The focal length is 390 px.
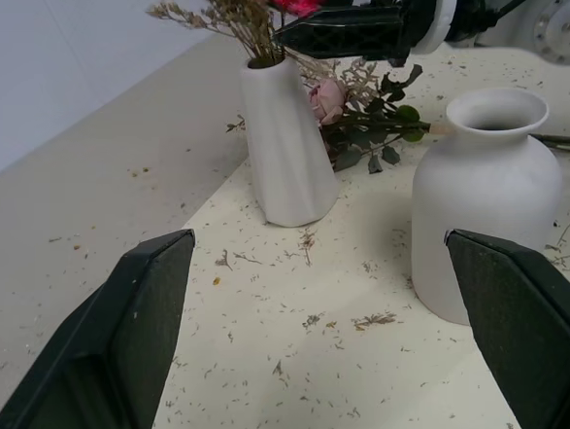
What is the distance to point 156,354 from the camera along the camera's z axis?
0.074 m

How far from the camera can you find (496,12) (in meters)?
0.233

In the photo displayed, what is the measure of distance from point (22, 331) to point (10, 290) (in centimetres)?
6.1

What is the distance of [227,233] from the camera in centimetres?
33.6

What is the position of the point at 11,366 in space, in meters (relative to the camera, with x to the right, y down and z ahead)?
(-0.201, 0.111, 0.275)

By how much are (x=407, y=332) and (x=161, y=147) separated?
37.9 centimetres

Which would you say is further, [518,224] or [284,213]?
[284,213]

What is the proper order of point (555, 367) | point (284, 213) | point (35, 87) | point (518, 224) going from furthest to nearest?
point (35, 87)
point (284, 213)
point (518, 224)
point (555, 367)

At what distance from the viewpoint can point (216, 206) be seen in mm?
367

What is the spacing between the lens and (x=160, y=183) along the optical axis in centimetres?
42.3

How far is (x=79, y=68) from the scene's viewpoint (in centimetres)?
63.2

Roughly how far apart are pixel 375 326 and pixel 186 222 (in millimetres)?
203

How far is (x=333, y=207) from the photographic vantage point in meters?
0.331

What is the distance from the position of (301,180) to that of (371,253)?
0.076 meters

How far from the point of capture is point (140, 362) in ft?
0.221

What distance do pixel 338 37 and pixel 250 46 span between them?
0.264ft

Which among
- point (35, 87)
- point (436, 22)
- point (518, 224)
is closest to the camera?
point (518, 224)

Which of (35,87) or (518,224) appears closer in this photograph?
(518,224)

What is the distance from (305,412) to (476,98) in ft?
0.607

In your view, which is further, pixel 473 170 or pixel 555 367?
pixel 473 170

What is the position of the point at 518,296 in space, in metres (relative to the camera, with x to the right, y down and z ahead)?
(0.045, 0.016, 0.073)

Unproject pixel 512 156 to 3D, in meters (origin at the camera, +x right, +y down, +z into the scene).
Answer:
(0.104, -0.027, 0.174)

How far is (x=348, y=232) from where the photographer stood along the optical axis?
30.6 cm
